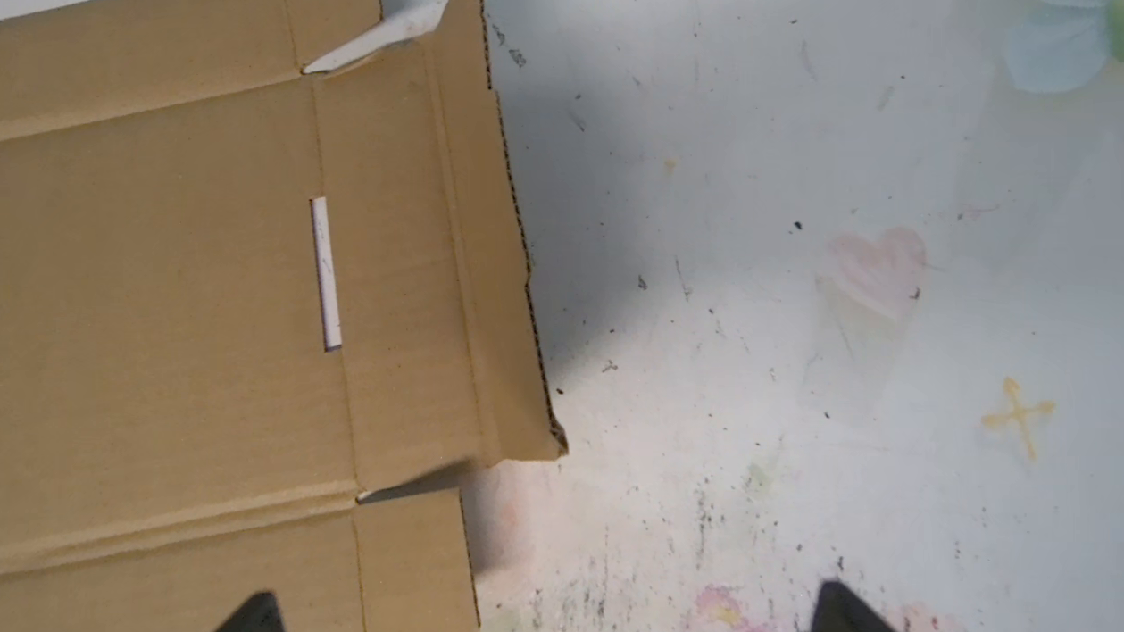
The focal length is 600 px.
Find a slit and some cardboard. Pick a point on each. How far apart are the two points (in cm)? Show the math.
Slit: pixel (319, 206), depth ~ 24.8 cm
Cardboard: pixel (20, 421), depth ~ 23.7 cm
Offset in the image plane ~ 13.9 cm
Depth offset = 24.8 - 23.7 = 1.1 cm
Total distance = sqrt(offset in the image plane**2 + depth offset**2) = sqrt(13.9**2 + 1.1**2) = 13.9 cm
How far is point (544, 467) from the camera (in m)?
0.224
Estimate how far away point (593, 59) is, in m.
0.253
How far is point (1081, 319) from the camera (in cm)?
22.3
